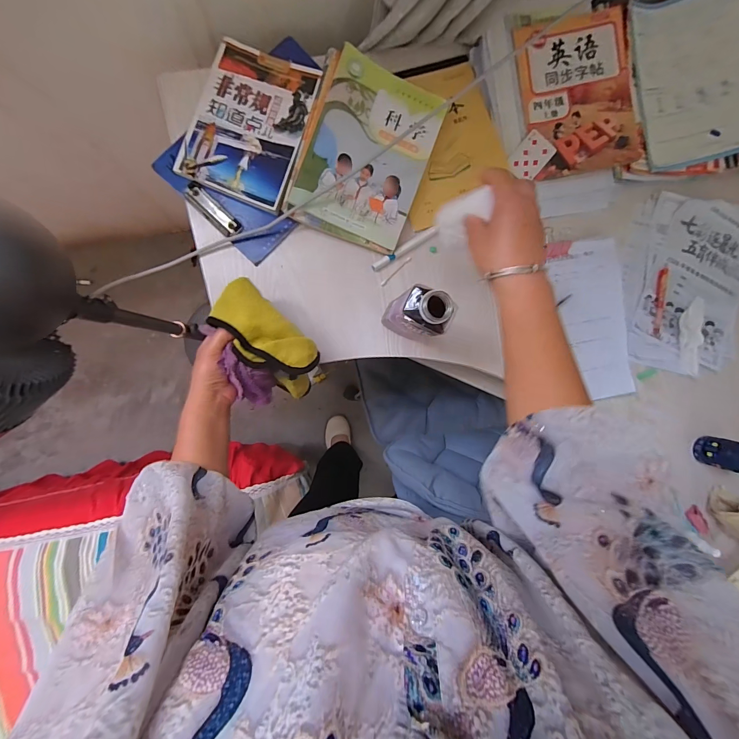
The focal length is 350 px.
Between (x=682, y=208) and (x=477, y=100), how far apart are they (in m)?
0.440

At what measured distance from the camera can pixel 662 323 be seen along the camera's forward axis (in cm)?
66.2

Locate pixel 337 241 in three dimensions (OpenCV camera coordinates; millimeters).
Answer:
(-53, -213, 577)

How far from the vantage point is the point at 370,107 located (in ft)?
1.828

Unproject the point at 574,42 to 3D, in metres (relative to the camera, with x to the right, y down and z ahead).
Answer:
(0.354, -0.564, 0.600)

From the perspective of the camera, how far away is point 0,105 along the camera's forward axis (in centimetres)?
68.0

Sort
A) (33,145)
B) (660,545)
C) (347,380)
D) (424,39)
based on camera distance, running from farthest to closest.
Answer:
(347,380)
(33,145)
(424,39)
(660,545)

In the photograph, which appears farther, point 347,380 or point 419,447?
point 347,380

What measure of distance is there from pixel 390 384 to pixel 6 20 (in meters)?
0.965

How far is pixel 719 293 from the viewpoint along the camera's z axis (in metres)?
0.674

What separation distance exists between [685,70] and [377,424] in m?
0.909

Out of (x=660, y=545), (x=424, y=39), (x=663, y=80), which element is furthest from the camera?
(x=663, y=80)

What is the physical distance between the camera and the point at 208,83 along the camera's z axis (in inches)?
21.24

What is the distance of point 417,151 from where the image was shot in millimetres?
574

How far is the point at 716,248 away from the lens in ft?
2.223

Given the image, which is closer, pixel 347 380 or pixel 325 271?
pixel 325 271

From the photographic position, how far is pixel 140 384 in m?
1.260

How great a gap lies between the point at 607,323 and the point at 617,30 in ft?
1.636

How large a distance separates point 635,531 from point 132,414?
4.808 feet

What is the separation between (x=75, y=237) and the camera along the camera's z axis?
3.204ft

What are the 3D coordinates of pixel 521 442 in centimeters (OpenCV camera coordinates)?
(14.4, 7.0, 33.0)

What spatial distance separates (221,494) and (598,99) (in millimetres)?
858

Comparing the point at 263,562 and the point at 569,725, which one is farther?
the point at 263,562
